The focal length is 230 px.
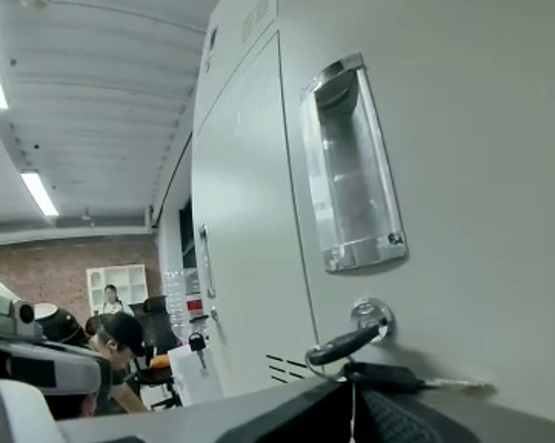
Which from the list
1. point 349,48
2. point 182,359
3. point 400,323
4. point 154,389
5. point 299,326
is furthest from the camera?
point 154,389

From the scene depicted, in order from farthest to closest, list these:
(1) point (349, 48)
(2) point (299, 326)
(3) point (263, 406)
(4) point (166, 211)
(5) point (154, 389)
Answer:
(4) point (166, 211), (5) point (154, 389), (2) point (299, 326), (1) point (349, 48), (3) point (263, 406)

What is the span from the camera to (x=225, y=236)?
11.42 inches

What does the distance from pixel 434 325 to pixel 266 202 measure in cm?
16.1

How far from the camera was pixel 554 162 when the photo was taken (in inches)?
1.74

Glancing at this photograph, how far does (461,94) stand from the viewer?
75mm

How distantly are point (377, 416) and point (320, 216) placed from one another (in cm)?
11.3

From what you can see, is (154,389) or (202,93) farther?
(154,389)

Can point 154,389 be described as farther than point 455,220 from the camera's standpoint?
Yes

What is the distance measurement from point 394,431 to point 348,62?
192 millimetres

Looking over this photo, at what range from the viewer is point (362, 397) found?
0.255 ft

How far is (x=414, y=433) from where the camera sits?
4.4cm

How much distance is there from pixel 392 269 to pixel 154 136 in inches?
127.50

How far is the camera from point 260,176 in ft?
0.718

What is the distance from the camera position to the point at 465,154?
2.91 inches

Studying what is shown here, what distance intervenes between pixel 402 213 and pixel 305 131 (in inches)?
3.87

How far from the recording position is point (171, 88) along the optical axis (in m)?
2.154

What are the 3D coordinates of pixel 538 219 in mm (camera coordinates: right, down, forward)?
(88, -5, 48)

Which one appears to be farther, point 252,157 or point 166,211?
point 166,211

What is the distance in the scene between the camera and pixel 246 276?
239mm

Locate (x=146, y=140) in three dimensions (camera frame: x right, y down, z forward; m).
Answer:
(-1.606, -0.984, 2.811)

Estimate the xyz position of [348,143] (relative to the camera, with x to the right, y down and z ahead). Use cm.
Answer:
(3.8, -4.5, 12.6)

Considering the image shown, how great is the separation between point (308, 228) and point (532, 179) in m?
0.129
